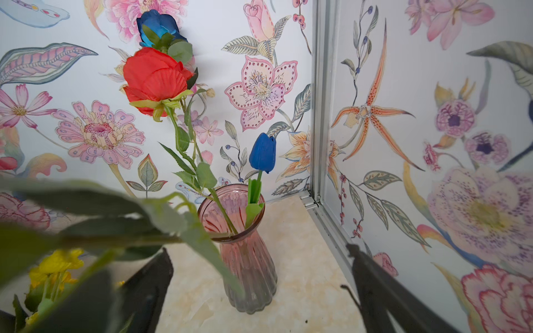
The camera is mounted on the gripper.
In reality, the blue tulip at [263, 150] is 29 millimeters wide.
Out of the pink vase and the blue tulip at [263, 150], closest to the camera is the blue tulip.
